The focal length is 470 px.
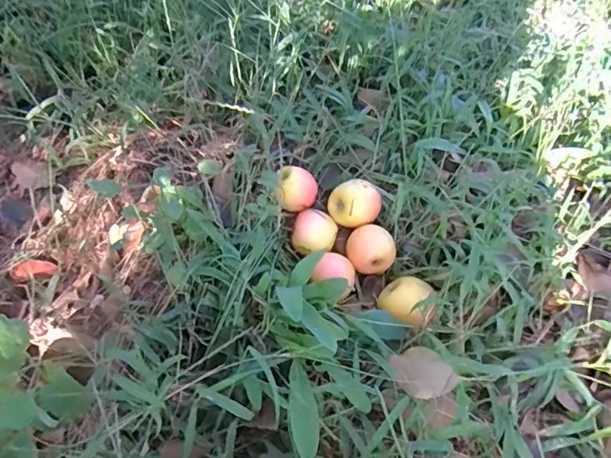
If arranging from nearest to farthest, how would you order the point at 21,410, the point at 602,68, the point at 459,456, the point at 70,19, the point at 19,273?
the point at 21,410, the point at 459,456, the point at 19,273, the point at 70,19, the point at 602,68

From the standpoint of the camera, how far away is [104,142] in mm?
601

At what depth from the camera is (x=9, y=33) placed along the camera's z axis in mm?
669

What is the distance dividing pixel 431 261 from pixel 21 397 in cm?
41.3

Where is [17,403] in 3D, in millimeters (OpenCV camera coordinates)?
(-239, 145, 389)

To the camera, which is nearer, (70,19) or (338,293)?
(338,293)

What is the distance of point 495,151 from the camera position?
25.09 inches

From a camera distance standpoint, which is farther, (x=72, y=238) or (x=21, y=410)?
(x=72, y=238)

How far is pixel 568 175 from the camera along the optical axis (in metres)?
0.626

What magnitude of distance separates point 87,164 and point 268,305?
0.316 m

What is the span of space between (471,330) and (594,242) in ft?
0.722

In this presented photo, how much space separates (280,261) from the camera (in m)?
0.517

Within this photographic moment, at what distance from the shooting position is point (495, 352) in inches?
17.87

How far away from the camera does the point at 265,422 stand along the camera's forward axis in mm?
457

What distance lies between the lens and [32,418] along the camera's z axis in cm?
37.4

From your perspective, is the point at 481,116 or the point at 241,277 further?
the point at 481,116

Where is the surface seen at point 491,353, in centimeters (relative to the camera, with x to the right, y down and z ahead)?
(18.1, 12.1, 45.5)

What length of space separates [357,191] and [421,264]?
0.361 ft

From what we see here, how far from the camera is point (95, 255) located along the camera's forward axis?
54.3 centimetres

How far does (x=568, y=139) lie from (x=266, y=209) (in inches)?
17.87

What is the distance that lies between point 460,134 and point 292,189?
0.254 m

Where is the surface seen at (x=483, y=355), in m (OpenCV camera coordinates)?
(0.173, 0.124, 0.456)

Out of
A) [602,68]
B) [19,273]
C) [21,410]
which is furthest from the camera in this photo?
[602,68]
